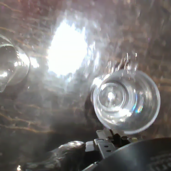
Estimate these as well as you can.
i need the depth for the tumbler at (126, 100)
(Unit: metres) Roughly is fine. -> That's 0.41 metres.
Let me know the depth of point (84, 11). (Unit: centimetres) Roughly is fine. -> The depth is 42 centimetres.
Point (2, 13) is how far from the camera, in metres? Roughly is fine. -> Approximately 0.41 metres.
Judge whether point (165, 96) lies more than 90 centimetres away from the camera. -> nope
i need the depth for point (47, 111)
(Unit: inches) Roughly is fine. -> The depth is 16 inches.
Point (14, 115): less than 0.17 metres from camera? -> nope
